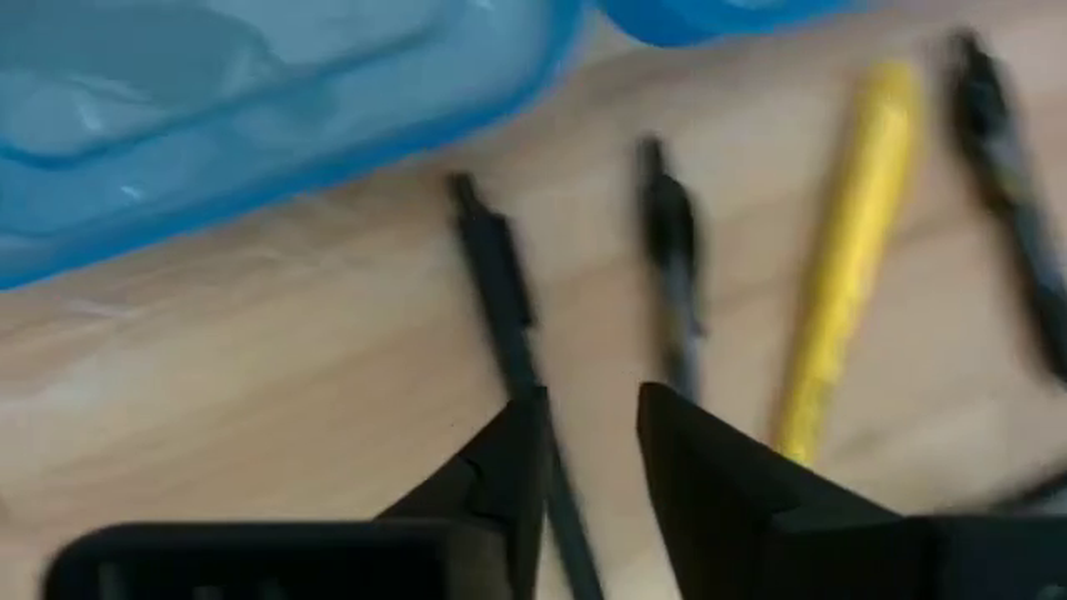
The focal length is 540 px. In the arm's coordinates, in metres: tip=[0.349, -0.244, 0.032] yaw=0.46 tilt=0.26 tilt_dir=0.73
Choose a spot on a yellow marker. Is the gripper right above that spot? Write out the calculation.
Yellow marker: pixel (887, 119)
Going straight down, the gripper lands at: (541, 340)
Offset right in the picture ≈ 0.093 m
Offset up in the picture ≈ 0.058 m
Picture right, in the arm's axes = (cos(yaw), sin(yaw)) = (cos(0.46), sin(0.46)) = (0.896, 0.444)
Picture up, in the arm's axes = (-sin(yaw), cos(yaw)) = (-0.444, 0.896)
Move = offset right × picture right + offset up × picture up = 0.093 × (0.896, 0.444) + 0.058 × (-0.444, 0.896) = (0.058, 0.093) m
Target = tip + move = (0.349, -0.244) + (0.058, 0.093) = (0.407, -0.151) m
Length of the move = √(0.058² + 0.093²) = 0.110 m
Lined up (within 0.02 m)? 0.110 ≥ 0.02, so no
